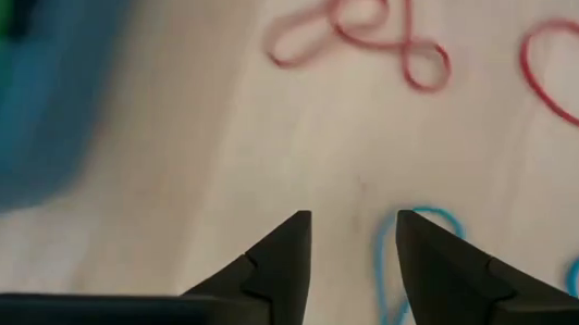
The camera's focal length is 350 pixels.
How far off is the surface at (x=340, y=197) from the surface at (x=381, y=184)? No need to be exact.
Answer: 2 cm
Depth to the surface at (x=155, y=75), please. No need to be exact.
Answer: 19 cm
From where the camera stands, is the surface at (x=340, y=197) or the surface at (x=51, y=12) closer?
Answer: the surface at (x=340, y=197)
